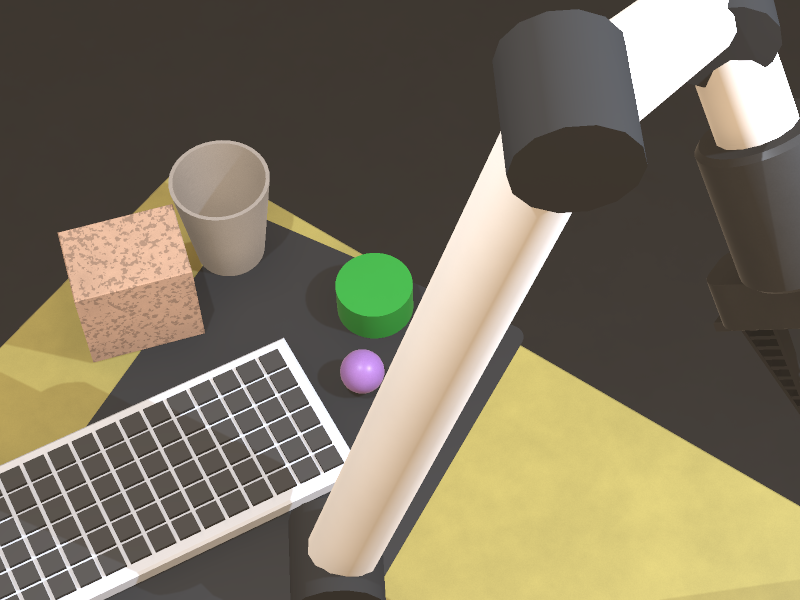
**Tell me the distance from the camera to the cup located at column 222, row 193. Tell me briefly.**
Close to 1.38 meters.

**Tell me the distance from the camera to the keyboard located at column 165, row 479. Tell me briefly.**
Close to 1.26 meters.

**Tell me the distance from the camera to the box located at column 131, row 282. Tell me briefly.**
Close to 1.27 meters.

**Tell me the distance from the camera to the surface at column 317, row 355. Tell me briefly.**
Close to 1.33 meters.

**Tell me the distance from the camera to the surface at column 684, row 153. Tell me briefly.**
Close to 2.20 meters.

